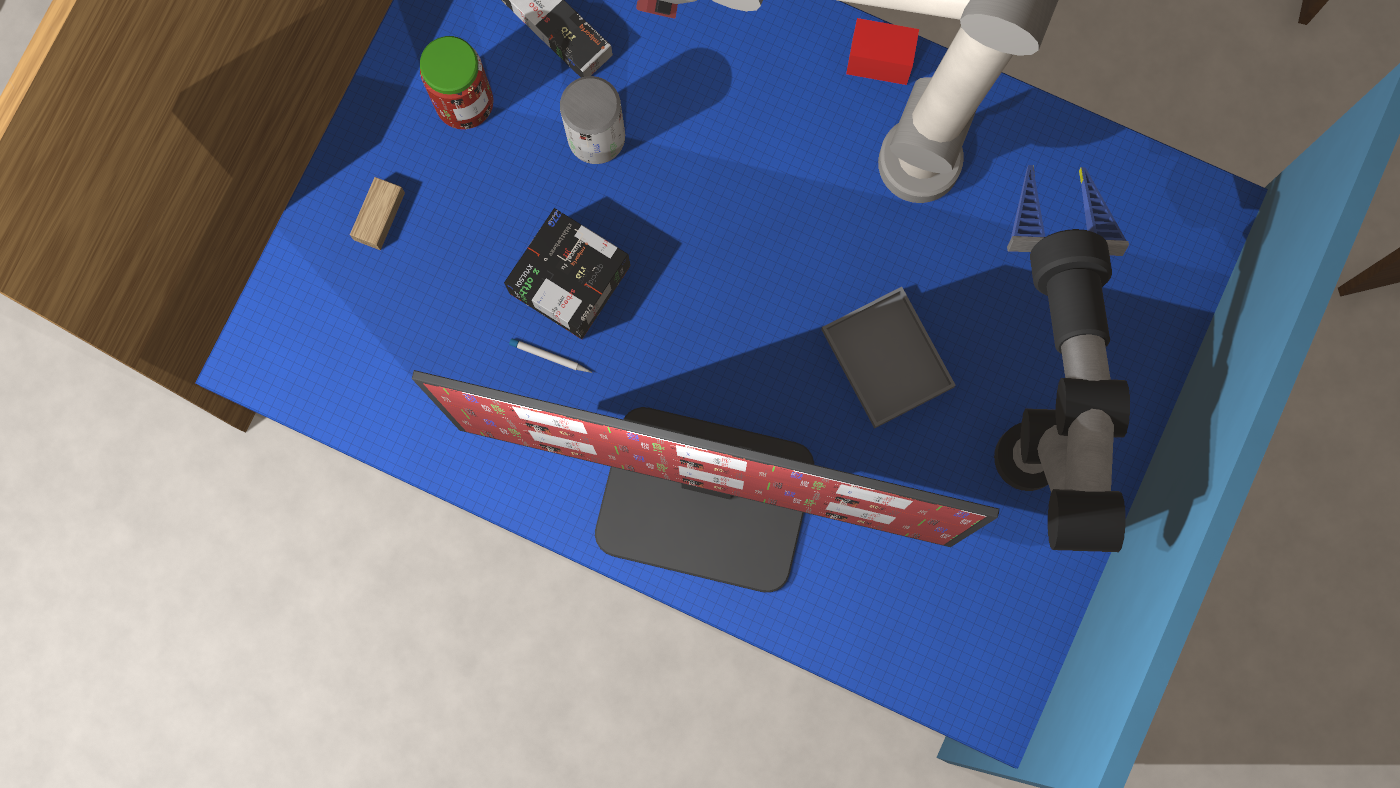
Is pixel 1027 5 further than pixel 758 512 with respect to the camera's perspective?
No

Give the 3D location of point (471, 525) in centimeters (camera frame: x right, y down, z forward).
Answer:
(-33.9, 19.5, 279.9)

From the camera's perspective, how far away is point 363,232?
2116 mm

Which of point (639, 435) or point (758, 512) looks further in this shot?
point (758, 512)

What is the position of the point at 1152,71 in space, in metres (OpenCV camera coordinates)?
(0.697, -0.497, 2.906)

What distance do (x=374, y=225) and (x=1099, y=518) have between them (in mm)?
883

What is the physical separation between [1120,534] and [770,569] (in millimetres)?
465

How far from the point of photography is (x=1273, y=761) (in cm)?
273.9

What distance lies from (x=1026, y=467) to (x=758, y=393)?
0.308 meters

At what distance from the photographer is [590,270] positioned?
2.074 meters

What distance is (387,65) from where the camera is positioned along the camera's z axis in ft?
7.136

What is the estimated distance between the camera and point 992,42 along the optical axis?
162.8cm

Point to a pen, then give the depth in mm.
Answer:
(547, 355), 2111 mm

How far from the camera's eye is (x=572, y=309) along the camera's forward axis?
206.7 centimetres

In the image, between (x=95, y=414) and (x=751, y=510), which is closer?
(x=751, y=510)

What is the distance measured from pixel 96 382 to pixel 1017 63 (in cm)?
148.3

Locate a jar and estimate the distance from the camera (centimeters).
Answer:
(456, 82), 202.8 centimeters

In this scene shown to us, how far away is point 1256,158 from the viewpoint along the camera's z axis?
2.883 meters

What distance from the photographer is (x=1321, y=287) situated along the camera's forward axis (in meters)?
1.692
